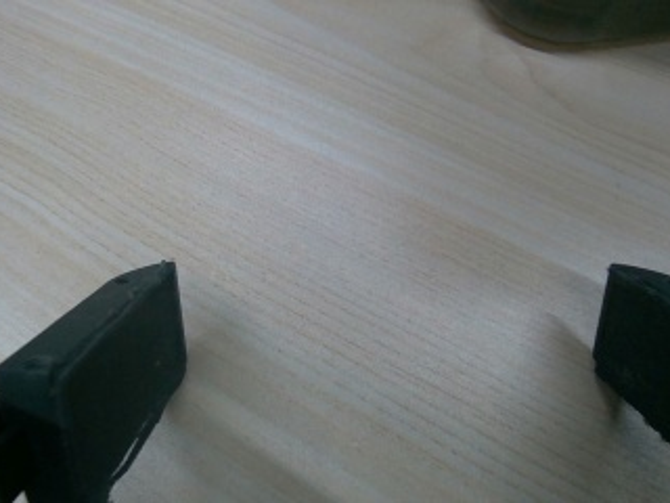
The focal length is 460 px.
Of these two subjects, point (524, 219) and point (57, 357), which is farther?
point (524, 219)

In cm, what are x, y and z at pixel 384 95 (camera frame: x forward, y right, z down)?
(13.5, 1.5, -4.6)

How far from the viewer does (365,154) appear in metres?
0.125

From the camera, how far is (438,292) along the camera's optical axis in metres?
0.106

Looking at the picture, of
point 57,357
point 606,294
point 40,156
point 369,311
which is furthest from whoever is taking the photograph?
point 40,156

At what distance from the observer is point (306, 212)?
0.382ft

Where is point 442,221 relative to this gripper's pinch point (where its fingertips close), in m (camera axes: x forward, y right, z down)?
(0.002, 0.015, -0.014)

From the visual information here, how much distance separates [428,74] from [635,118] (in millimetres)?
61

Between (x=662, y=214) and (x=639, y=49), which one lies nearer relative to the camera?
(x=662, y=214)

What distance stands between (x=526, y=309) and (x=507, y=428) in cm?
2.7

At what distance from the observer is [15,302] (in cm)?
10.7

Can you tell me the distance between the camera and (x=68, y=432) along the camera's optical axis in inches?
2.11

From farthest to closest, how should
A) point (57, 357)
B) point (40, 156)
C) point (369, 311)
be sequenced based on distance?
point (40, 156) → point (369, 311) → point (57, 357)

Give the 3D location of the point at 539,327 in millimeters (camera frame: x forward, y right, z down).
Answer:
(101, 46, 17)

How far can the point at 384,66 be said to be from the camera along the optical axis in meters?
0.141

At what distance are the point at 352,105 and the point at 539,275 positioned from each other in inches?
2.76

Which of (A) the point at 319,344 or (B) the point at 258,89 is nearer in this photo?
(A) the point at 319,344

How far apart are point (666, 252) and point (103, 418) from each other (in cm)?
12.3

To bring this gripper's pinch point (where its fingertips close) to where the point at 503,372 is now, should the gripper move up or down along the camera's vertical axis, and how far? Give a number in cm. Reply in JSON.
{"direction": "down", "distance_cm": 1.9}

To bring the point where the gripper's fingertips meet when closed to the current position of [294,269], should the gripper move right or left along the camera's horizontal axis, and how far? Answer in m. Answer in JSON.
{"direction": "left", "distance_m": 0.022}

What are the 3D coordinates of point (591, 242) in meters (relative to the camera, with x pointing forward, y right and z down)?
(0.110, 0.064, -0.002)

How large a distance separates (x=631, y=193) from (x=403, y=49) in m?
0.080

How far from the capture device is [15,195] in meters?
0.121

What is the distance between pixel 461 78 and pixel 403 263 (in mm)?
66

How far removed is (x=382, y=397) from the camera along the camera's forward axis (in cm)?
9.5

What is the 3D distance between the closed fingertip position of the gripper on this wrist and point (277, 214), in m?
0.031

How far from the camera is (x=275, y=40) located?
14.7cm
